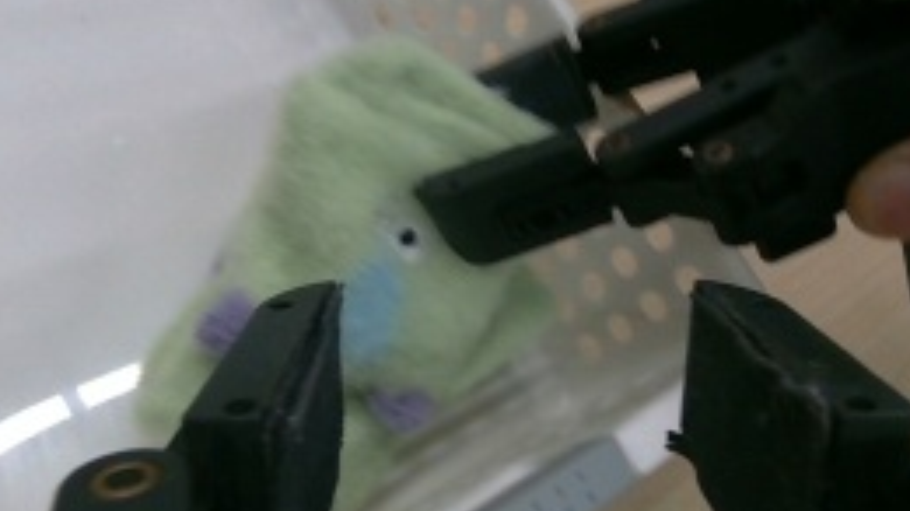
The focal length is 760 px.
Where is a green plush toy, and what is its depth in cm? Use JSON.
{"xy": [390, 117], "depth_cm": 17.0}
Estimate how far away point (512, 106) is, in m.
0.18
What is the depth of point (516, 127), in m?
0.18
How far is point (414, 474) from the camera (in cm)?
21.8
